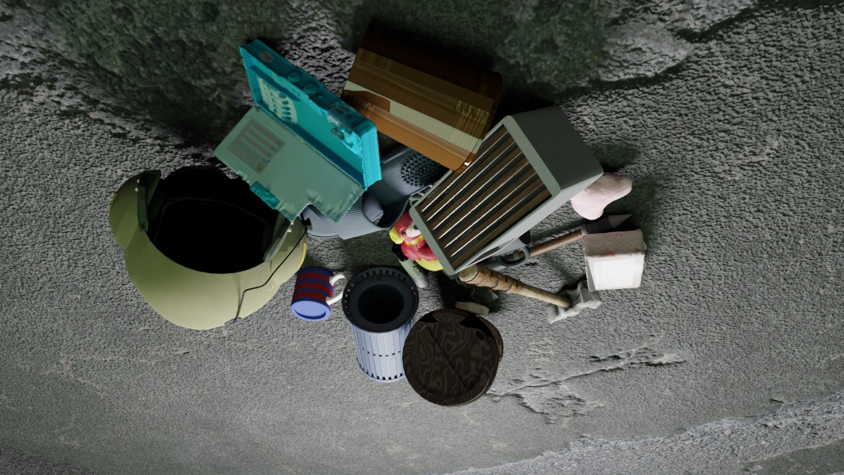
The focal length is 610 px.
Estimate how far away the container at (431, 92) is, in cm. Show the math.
Edge pixels: (348, 74), (491, 124)
Physical size ≈ 18.4 cm
Size in pixels = √((491 − 348)² + (124 − 74)²) = 151 px
Depth = focal length × physical size / size in pixels = 610 × 18.4 / 151 = 74.3 cm
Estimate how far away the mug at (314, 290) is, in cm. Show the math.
Edge pixels: (323, 267), (312, 321)
Physical size ≈ 10.4 cm
Size in pixels = √((323 − 312)² + (321 − 267)²) = 55 px
Depth = focal length × physical size / size in pixels = 610 × 10.4 / 55 = 115.3 cm
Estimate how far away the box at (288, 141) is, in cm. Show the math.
Edge pixels: (239, 47), (380, 158)
Physical size ≈ 22.1 cm
Size in pixels = √((380 − 239)² + (158 − 47)²) = 179 px
Depth = focal length × physical size / size in pixels = 610 × 22.1 / 179 = 75.3 cm
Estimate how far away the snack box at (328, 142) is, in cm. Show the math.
Edge pixels: (279, 122), (373, 122)
Physical size ≈ 13.4 cm
Size in pixels = 373 − 279 = 94 px
Depth = focal length × physical size / size in pixels = 610 × 13.4 / 94 = 87.0 cm
